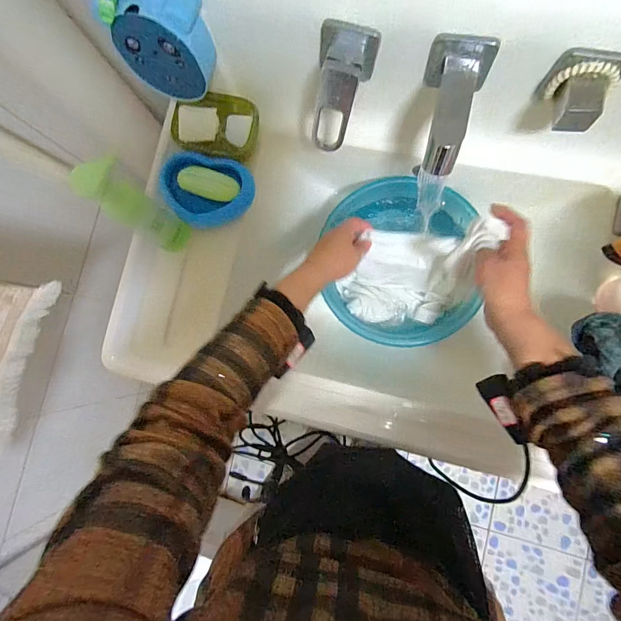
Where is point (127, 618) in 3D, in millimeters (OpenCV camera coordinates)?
(-87, 146, 166)

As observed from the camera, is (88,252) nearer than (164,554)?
No

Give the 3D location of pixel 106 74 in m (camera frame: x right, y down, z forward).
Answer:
(-0.318, -0.368, 0.547)

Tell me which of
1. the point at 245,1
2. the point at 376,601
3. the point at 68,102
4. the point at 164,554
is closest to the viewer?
the point at 164,554

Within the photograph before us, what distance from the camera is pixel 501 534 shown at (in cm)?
113.3

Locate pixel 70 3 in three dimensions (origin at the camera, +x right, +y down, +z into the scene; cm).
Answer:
(-32.1, -41.1, 46.9)

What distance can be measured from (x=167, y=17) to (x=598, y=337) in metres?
0.595

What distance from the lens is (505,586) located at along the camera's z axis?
111.2 centimetres

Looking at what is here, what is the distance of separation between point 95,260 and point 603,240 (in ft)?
2.930

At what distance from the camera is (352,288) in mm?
589

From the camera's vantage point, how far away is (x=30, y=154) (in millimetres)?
573

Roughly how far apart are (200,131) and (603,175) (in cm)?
56.2

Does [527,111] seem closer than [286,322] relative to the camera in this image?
No

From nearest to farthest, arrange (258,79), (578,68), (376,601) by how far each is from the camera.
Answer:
1. (376,601)
2. (578,68)
3. (258,79)

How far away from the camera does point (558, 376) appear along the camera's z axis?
29.8 cm

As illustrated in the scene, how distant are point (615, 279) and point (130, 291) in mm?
640

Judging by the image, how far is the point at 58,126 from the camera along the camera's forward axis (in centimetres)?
53.9

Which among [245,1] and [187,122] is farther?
[187,122]

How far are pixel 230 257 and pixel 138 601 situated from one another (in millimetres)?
400

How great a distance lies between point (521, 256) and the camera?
1.232 feet

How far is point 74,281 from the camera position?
71.6 cm

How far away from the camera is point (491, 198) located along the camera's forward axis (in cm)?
55.4

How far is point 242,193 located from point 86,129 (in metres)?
0.284
